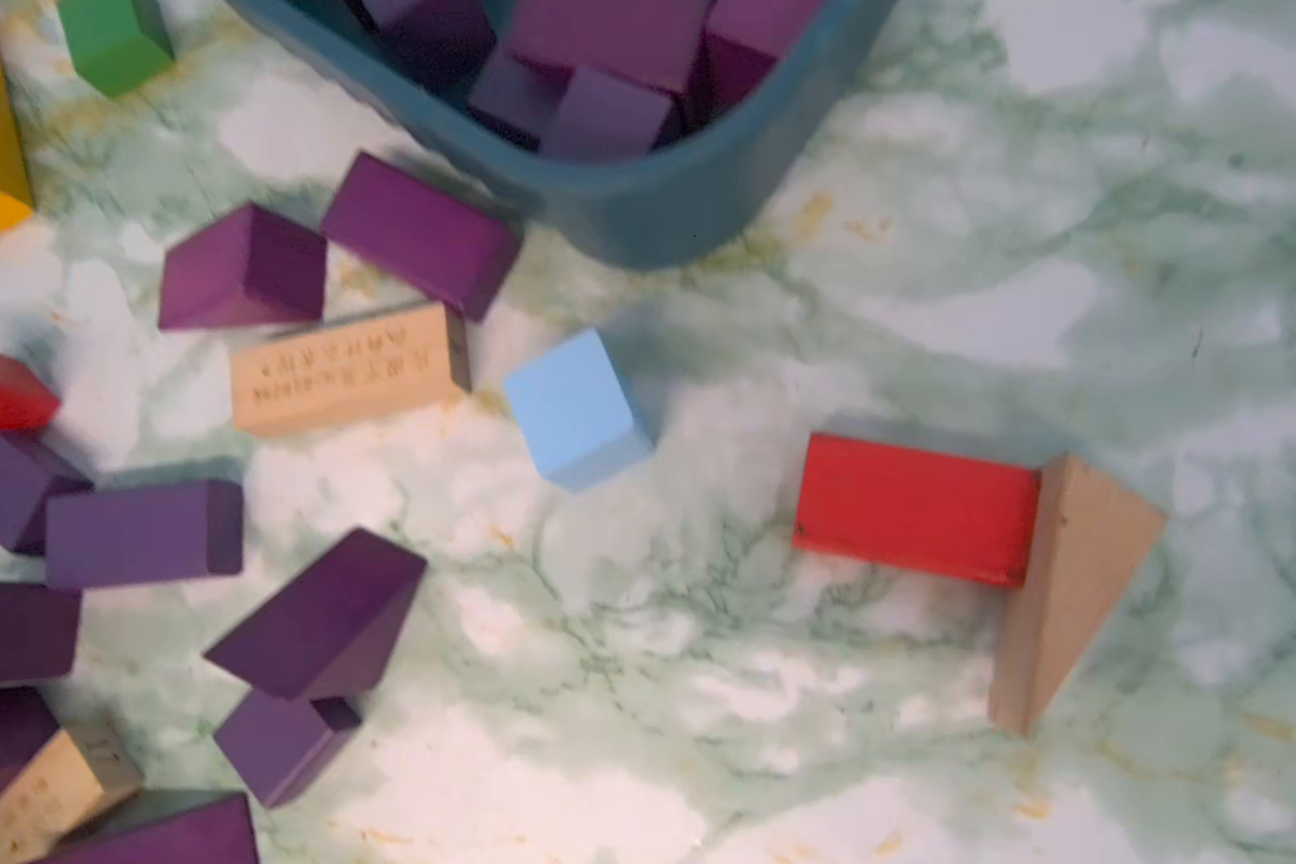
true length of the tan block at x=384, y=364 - 3.1 in
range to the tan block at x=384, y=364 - 8.3 in
